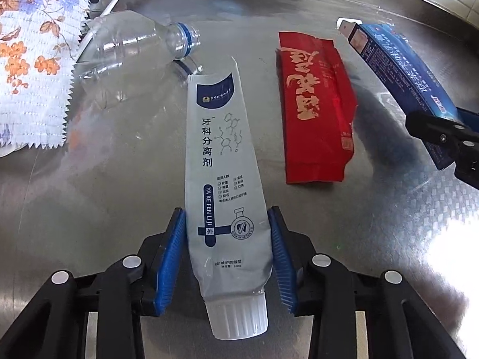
Prompt: Looking at a see-through print of this image from behind, is the red wrapper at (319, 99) to the left or right of the white tube?
Response: left

Prompt: Ranking the objects by how close they appear to the image's bottom edge, closest first, does the red wrapper rank above the white tube?
Response: no

Prompt: Is the white tube the wrong answer to 'which is more to the right in this image, the white tube or the red wrapper?'
Response: yes

Prompt: Sweeping upward from the bottom border of the picture, would the white tube be reached before the red wrapper?
Response: yes

